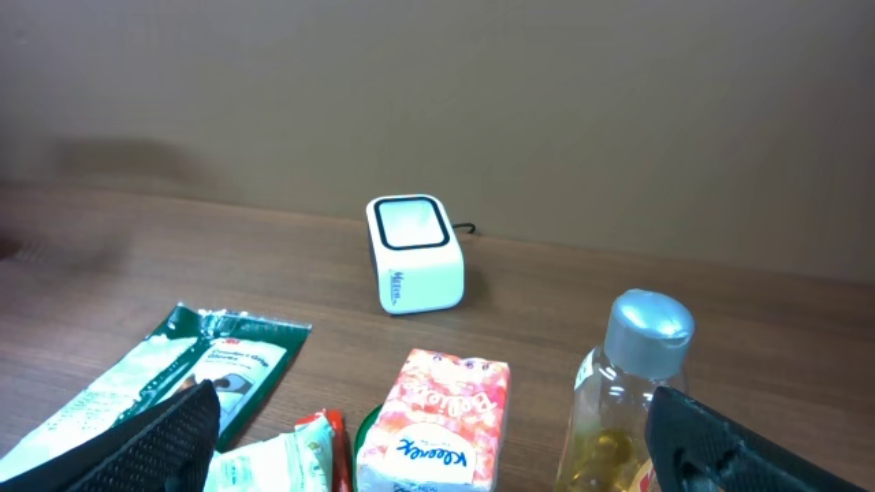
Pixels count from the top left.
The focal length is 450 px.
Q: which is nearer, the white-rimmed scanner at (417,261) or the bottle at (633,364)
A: The bottle
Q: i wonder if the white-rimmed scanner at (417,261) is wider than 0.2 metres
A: Nope
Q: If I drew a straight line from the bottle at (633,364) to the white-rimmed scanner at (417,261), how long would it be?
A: 0.285 metres
